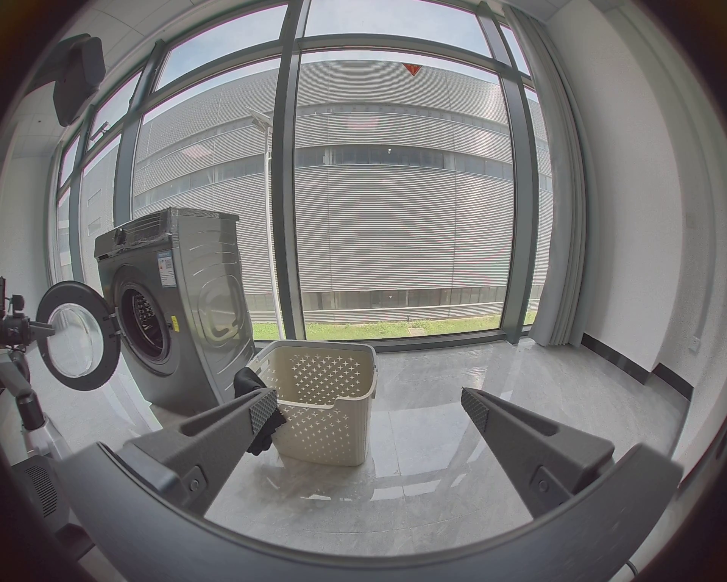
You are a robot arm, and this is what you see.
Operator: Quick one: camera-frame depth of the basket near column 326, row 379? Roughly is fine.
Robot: 690 millimetres.
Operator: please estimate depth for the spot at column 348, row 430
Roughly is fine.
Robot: 448 millimetres.
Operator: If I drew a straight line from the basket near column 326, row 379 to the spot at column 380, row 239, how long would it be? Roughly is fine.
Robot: 763 millimetres.
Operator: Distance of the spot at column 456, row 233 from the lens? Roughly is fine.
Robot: 1096 millimetres.
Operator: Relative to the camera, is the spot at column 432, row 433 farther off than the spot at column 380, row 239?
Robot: No.
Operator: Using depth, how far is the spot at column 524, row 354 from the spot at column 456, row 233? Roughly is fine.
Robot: 915 millimetres.
